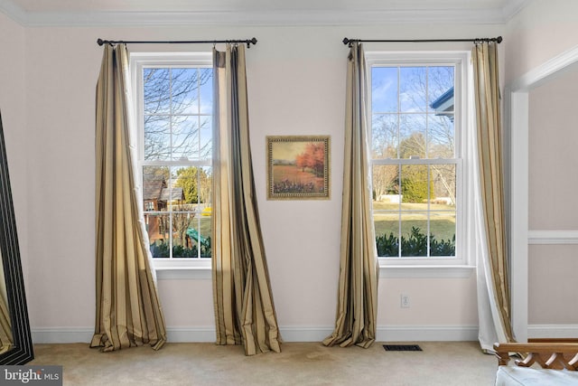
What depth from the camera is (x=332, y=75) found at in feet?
12.0

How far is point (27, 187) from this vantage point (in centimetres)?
363

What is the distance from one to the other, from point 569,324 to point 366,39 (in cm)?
299

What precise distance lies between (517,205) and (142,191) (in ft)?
10.4

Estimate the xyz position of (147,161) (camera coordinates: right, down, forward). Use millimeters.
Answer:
(-1235, -276, 3768)

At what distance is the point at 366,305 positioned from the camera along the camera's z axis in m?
3.54

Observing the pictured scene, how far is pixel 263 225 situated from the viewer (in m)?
3.66

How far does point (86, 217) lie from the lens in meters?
3.66

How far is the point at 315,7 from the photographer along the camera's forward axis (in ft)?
11.5

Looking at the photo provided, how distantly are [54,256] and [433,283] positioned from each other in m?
3.23

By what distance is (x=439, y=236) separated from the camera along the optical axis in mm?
3814

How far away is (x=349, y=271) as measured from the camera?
3543 millimetres

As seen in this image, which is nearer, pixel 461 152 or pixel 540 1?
pixel 540 1

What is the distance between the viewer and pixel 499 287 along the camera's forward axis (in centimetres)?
344

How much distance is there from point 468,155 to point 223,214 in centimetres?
214

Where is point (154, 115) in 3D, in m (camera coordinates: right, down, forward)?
(-1.18, -0.68, 3.80)

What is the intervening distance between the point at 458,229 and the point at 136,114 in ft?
9.81

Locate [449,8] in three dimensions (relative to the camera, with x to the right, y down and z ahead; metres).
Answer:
(1.32, -1.51, 3.54)

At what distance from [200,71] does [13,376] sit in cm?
266

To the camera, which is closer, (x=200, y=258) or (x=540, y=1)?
(x=540, y=1)
